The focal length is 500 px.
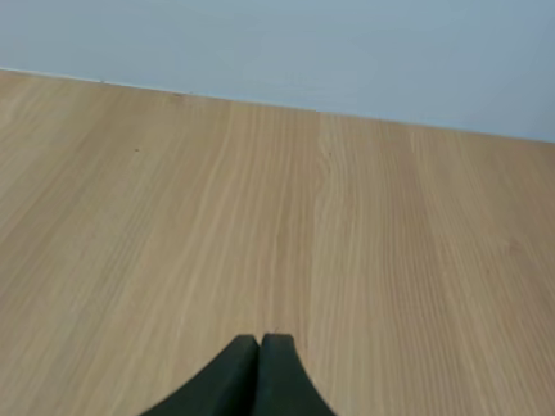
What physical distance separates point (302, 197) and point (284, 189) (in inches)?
0.61

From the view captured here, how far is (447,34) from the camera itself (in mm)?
415

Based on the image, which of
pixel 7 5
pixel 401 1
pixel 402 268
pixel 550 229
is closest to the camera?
pixel 402 268

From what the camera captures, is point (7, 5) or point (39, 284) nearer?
point (39, 284)

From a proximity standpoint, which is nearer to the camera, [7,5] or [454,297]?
[454,297]

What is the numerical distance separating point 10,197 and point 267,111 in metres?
0.219

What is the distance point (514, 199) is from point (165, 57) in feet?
1.056

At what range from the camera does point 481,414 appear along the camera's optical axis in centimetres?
23.4

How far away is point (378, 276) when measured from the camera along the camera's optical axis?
0.993ft

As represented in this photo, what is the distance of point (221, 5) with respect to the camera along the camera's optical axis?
0.419 meters

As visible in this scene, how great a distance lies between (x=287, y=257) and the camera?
31.0 cm

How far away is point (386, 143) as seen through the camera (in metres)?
0.432

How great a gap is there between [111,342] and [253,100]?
28.0 cm

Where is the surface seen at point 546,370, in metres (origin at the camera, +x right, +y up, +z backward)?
(0.147, -0.089, -0.257)

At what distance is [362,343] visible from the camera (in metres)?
0.262

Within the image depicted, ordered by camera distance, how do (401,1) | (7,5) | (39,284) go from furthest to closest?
(7,5) > (401,1) > (39,284)

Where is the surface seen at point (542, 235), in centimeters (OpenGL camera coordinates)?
(19.5, -2.0, -34.9)

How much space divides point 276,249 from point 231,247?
2.8 centimetres

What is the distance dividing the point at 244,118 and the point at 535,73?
10.30 inches

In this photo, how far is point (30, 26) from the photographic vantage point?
44.8 cm

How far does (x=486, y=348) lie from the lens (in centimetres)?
26.6

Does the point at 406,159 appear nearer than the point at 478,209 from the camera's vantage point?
No

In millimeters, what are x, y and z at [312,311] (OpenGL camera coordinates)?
(20, -58, -278)
